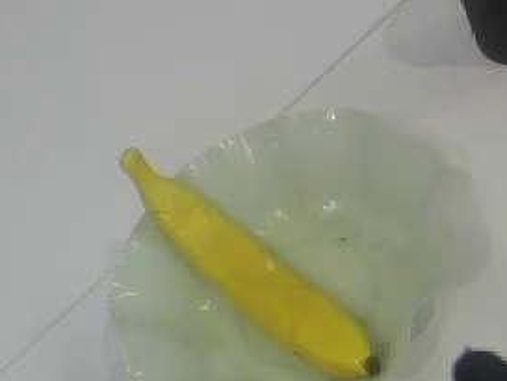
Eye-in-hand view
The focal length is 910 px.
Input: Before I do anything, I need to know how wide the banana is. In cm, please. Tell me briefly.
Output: 3.7 centimeters, roughly.
